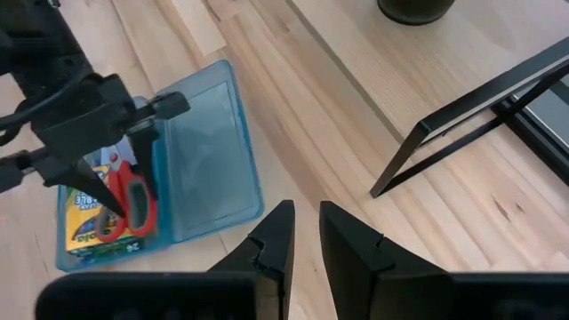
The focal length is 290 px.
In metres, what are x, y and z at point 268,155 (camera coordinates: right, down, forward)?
(-0.020, -0.011, 0.389)

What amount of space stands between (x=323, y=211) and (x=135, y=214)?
286 millimetres

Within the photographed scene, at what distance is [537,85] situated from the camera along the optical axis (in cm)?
31.0

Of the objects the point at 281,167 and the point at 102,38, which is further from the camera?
the point at 102,38

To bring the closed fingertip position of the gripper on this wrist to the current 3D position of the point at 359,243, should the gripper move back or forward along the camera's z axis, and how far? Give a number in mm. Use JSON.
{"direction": "back", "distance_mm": 37}

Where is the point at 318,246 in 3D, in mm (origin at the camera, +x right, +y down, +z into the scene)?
(42, 99, 343)

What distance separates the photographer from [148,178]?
0.31 meters

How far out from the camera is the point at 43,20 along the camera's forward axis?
8.68 inches

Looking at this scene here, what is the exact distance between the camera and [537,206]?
0.34 m

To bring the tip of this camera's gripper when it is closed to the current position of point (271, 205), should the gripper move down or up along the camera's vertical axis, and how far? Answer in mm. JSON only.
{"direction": "down", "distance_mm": 35}

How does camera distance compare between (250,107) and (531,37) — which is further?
(250,107)

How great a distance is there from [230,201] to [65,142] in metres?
0.18

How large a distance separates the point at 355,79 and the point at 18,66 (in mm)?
263

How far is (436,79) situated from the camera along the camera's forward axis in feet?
0.78

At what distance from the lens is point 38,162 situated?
0.802 ft

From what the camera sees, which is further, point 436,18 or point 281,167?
point 281,167

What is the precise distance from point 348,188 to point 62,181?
299 millimetres

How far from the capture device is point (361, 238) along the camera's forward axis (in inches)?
2.93

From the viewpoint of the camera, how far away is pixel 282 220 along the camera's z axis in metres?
0.09

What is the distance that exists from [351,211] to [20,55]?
1.105 feet

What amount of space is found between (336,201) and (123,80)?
1.232 ft

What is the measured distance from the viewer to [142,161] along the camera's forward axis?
0.968ft

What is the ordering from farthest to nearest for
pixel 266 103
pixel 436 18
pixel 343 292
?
1. pixel 266 103
2. pixel 436 18
3. pixel 343 292

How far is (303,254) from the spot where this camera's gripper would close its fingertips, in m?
0.25

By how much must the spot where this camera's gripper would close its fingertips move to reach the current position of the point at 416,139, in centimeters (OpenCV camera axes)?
(8.3, -3.5, 9.5)

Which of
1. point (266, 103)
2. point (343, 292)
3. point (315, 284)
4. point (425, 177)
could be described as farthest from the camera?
point (266, 103)

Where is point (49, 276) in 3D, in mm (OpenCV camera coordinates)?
(-288, 140, 354)
